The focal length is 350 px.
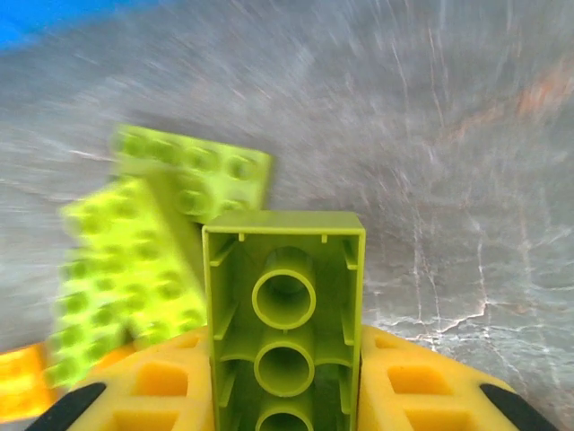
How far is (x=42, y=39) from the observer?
157mm

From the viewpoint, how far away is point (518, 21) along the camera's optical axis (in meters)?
0.114

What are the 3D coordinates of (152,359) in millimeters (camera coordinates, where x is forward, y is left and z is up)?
(72, 28, -30)

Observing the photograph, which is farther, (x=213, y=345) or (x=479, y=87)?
(x=479, y=87)

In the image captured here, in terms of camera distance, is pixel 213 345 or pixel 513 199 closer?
pixel 213 345

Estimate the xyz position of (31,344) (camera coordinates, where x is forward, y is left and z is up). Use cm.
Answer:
(17.1, 12.8, -6.5)

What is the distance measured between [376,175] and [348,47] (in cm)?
4.8

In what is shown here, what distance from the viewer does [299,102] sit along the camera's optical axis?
0.132 m

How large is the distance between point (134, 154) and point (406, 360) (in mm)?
122

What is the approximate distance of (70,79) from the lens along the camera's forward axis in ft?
0.510

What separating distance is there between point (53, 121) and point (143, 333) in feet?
0.349

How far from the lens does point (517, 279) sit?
0.119 m

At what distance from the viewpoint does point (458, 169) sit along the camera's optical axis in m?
0.121

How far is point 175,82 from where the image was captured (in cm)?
14.4

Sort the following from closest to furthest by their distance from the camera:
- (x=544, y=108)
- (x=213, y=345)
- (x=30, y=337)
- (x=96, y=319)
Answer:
(x=213, y=345) → (x=544, y=108) → (x=96, y=319) → (x=30, y=337)

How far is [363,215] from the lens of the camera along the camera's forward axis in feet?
0.425

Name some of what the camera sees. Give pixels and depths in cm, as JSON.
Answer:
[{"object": "olive-green lego", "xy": [284, 270], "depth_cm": 7.4}]

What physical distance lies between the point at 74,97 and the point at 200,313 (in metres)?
0.113
